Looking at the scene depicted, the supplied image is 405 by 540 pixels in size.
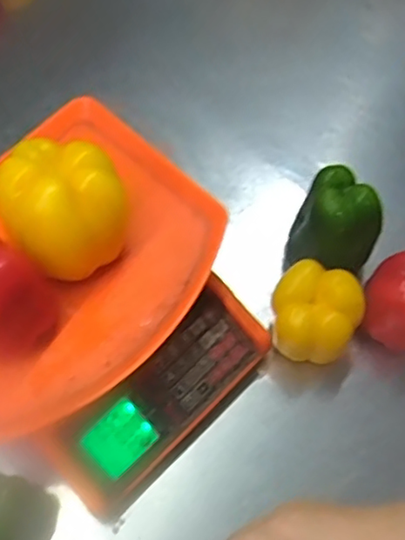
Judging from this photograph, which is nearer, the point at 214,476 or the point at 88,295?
the point at 88,295

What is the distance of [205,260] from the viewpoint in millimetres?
511

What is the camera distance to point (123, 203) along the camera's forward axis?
1.543ft

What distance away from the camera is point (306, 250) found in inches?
23.82

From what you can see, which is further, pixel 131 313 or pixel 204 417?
pixel 204 417

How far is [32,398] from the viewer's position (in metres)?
0.45

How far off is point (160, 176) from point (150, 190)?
0.01 meters

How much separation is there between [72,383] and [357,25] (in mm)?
568

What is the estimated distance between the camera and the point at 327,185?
57.1 cm

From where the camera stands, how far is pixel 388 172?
0.72 meters

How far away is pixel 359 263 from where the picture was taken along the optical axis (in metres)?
0.62

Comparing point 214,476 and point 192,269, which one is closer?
point 192,269

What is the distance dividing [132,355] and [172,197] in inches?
5.77

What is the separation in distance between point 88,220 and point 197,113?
31.4 centimetres

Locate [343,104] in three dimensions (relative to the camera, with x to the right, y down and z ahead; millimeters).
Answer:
(160, -182, 752)

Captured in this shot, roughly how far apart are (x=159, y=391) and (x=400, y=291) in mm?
233

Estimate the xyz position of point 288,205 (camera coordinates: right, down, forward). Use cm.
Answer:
(9.1, -6.4, 67.2)

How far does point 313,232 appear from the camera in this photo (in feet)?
1.93

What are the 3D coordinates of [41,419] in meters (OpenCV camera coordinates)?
(-0.124, 0.115, 0.443)

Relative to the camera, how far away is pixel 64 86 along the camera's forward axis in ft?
2.42

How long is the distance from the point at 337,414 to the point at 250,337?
0.13 meters
